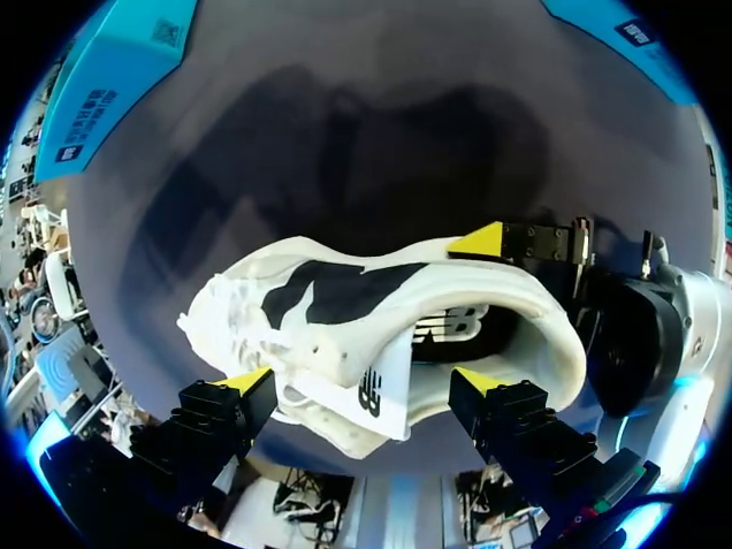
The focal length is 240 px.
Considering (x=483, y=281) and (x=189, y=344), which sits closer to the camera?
(x=483, y=281)

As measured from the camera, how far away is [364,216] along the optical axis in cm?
17.7

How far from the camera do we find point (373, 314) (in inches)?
4.06

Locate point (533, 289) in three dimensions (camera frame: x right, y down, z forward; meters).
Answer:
(0.085, 0.007, 0.103)

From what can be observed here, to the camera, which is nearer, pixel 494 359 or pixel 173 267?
pixel 494 359

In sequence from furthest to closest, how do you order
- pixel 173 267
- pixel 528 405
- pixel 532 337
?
pixel 173 267, pixel 532 337, pixel 528 405

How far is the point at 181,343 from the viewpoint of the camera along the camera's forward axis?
0.830 feet

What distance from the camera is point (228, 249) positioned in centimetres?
19.7

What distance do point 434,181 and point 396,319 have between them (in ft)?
0.373

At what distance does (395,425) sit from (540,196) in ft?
0.630

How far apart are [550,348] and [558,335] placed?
1.2 cm

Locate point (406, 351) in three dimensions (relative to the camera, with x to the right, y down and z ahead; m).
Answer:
(0.016, 0.030, 0.091)

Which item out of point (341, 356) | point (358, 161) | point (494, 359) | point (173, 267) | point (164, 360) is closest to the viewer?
point (341, 356)

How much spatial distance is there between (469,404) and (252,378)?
0.306ft

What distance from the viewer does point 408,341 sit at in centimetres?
9.3

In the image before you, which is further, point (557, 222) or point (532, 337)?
point (557, 222)

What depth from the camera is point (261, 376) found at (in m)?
0.095

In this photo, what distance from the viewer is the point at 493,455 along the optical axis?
56mm

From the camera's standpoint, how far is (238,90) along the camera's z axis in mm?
146

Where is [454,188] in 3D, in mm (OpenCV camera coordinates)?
(64, -63, 162)

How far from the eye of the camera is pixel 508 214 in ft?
0.533

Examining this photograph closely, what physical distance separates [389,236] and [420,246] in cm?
2.5

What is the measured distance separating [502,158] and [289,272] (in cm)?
17.6
